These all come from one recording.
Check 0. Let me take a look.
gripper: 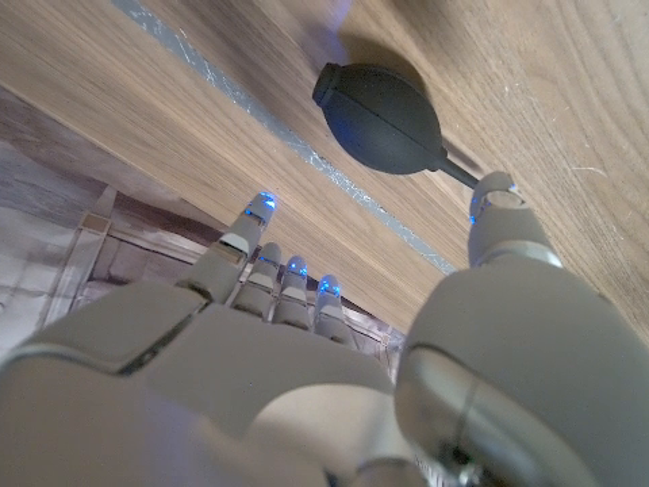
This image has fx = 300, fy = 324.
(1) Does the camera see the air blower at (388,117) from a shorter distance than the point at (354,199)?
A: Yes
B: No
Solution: A
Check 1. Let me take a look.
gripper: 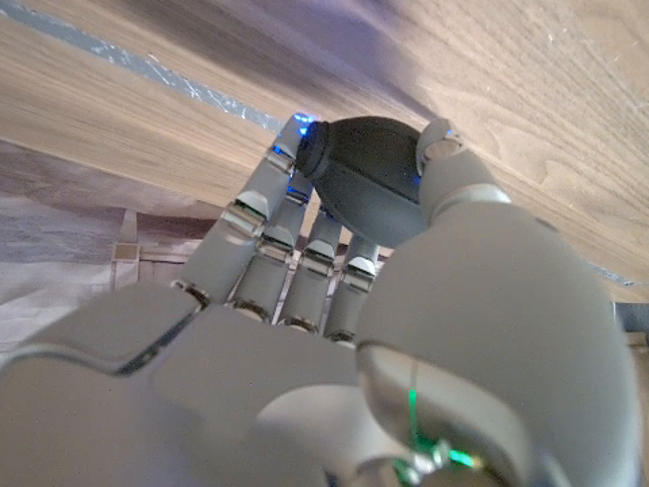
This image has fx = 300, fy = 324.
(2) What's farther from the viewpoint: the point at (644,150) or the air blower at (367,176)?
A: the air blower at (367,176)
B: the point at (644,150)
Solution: B
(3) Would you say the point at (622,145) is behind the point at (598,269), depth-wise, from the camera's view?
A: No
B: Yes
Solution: A
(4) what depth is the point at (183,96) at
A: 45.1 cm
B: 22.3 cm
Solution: B
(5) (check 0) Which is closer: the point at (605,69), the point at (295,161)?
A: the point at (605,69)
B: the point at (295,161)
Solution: A
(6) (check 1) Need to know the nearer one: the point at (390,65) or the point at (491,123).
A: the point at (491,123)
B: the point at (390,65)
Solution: B
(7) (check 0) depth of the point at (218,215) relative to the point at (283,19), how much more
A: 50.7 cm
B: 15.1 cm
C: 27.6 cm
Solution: C
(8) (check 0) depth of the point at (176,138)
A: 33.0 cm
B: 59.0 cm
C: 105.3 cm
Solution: A
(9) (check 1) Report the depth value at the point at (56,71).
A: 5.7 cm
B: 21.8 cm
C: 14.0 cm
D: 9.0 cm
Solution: B
